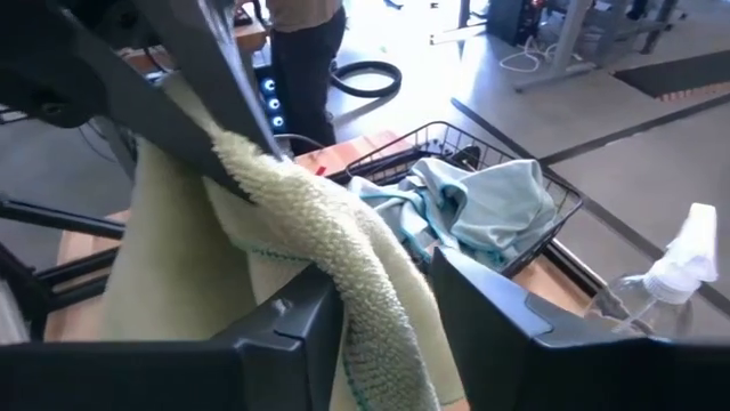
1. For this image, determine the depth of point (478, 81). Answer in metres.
roughly 2.84 meters
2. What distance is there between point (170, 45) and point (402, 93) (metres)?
roughly 2.82 meters
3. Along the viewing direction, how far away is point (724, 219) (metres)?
roughly 1.72 meters
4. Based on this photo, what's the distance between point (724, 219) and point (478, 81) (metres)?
roughly 1.71 meters
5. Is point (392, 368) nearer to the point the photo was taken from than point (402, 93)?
yes
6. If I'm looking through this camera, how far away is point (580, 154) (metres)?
roughly 2.14 meters
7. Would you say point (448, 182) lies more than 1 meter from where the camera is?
no
